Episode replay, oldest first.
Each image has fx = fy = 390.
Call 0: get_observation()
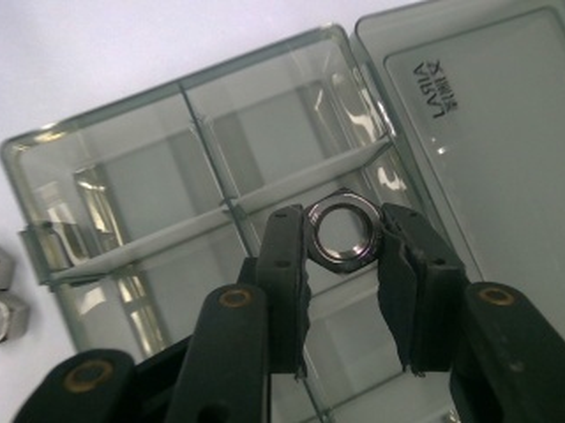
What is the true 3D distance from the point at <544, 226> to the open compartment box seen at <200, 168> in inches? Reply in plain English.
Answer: Looks like 6.4 inches.
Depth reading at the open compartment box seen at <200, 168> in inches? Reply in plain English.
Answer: About 7.0 inches.
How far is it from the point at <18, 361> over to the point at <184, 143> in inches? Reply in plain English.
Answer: approx 4.6 inches
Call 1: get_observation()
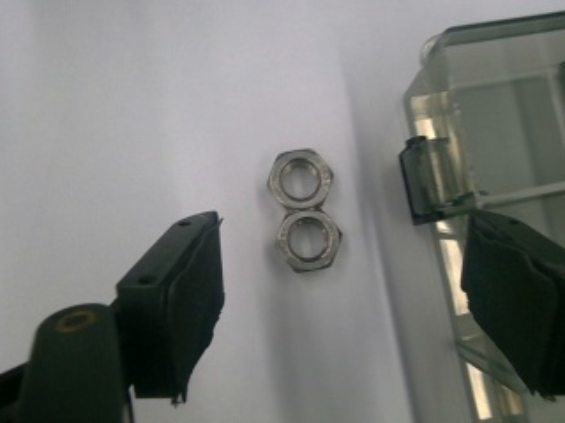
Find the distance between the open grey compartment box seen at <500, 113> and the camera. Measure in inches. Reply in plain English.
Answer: Around 5.7 inches.
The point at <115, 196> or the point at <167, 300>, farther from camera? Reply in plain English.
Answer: I think the point at <115, 196>.
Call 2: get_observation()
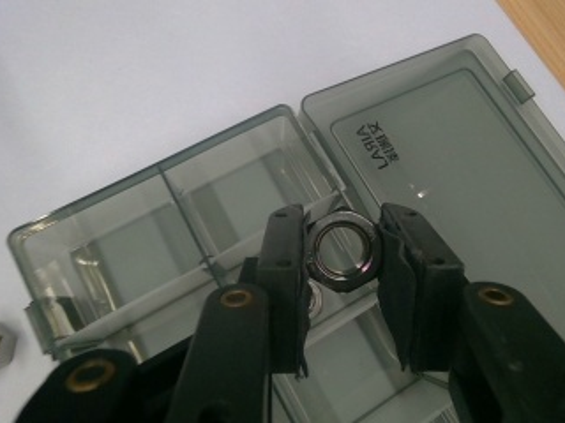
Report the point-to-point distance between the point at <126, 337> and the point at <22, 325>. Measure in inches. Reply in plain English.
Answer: approx 2.0 inches
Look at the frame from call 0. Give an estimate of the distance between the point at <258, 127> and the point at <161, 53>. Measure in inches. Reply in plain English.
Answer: That's roughly 2.3 inches.
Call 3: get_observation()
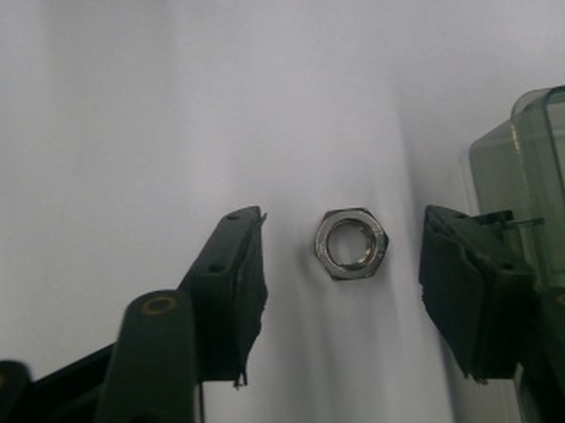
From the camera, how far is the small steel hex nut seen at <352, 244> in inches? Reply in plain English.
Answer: Depth: 4.9 inches.
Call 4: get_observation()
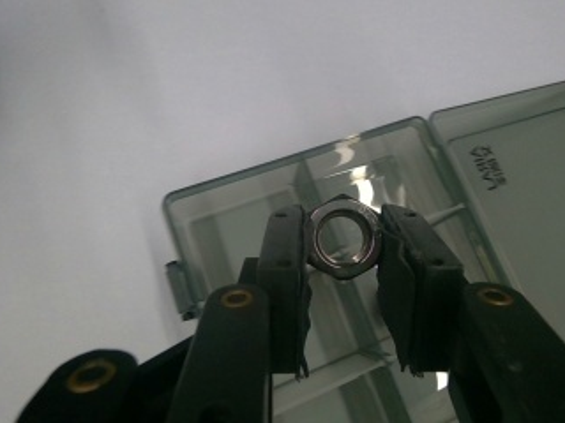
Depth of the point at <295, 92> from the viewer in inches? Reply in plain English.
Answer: Roughly 9.1 inches.
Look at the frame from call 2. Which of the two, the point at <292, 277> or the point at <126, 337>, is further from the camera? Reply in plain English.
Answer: The point at <126, 337> is more distant.
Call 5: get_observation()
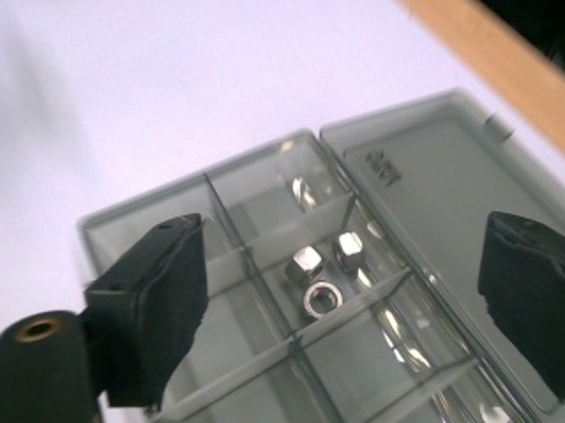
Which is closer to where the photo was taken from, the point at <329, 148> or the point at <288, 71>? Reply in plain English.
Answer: The point at <329, 148> is nearer.
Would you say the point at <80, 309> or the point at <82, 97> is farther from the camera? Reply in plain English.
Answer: I think the point at <82, 97>.
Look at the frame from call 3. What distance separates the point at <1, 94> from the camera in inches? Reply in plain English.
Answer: Around 5.2 inches.
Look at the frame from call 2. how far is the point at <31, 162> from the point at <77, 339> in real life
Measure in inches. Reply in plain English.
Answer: Looks like 4.2 inches.
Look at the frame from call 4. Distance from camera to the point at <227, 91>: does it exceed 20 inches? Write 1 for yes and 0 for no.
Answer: 0
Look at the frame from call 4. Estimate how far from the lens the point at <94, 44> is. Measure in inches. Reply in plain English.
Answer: That's 9.1 inches.
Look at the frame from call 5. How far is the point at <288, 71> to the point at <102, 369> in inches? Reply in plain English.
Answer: Estimated: 11.1 inches.
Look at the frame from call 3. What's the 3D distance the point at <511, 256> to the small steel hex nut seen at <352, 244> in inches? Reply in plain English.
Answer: About 2.3 inches, straight-line.
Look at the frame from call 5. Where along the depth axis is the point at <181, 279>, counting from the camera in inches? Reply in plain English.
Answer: Maybe 3.2 inches.
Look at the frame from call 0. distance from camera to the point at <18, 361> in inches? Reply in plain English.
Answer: Somewhere near 6.7 inches.
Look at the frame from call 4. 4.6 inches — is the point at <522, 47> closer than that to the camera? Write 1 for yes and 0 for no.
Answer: 0
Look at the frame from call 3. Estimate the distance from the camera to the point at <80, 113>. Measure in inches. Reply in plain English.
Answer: About 5.1 inches.
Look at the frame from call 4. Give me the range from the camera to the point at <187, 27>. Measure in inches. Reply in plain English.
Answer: Roughly 9.4 inches from the viewpoint.
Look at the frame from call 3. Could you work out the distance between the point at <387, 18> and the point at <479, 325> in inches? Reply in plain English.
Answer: roughly 4.3 inches
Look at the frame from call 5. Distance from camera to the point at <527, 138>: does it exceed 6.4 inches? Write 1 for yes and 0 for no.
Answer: 1
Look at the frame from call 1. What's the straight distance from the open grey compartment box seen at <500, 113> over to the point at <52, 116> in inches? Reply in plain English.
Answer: My estimate is 6.7 inches.
